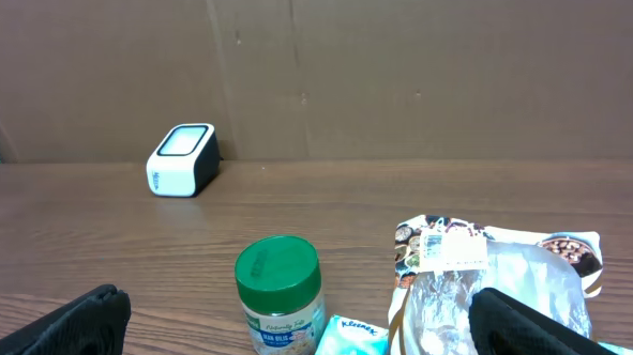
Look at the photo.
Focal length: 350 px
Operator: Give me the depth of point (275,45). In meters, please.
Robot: It's 0.574 m away.
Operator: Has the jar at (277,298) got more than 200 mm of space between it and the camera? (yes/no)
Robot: yes
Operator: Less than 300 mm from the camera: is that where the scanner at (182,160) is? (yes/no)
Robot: no
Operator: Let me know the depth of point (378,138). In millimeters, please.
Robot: Somewhere near 615 mm.
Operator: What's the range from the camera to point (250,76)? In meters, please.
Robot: I'd say 0.609 m.
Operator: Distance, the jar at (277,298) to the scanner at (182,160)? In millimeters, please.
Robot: Just about 372 mm.
